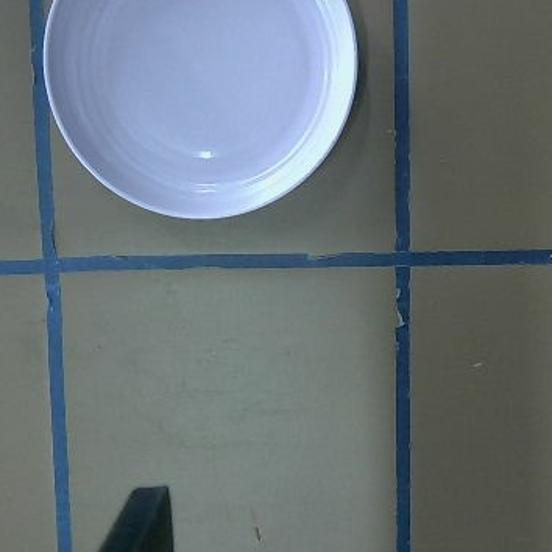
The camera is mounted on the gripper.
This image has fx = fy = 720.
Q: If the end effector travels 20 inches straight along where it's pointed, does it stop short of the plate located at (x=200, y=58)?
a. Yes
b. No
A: b. No
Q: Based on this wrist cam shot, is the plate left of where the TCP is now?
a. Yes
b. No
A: a. Yes
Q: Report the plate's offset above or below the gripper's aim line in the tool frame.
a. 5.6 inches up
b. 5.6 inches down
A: a. 5.6 inches up
